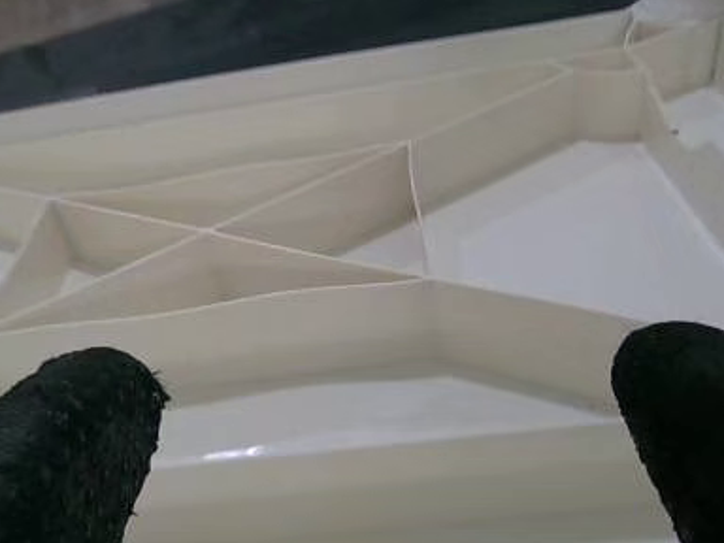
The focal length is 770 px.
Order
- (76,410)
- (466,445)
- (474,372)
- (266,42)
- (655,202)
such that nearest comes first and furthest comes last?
1. (76,410)
2. (466,445)
3. (474,372)
4. (655,202)
5. (266,42)

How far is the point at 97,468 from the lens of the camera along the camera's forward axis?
7.9 centimetres

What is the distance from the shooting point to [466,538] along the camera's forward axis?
147 millimetres

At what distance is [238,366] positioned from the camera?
199 millimetres

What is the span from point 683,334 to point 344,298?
0.355 ft

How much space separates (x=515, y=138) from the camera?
28.2 centimetres

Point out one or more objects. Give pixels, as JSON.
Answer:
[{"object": "ribbed underside", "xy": [349, 247]}]

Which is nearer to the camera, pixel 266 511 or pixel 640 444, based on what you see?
pixel 640 444

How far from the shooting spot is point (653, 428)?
0.091 meters

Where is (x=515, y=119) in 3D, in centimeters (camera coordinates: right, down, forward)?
(5.5, -5.4, 28.0)

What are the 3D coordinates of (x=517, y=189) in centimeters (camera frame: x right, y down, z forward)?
(5.5, -2.9, 27.4)

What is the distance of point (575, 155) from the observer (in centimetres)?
28.9

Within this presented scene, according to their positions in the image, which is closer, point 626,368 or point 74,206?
point 626,368

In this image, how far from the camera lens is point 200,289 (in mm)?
224

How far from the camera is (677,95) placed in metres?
0.313

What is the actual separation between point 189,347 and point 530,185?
0.452ft

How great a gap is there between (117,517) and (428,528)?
8.0cm

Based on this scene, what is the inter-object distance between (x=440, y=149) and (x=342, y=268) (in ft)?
0.253
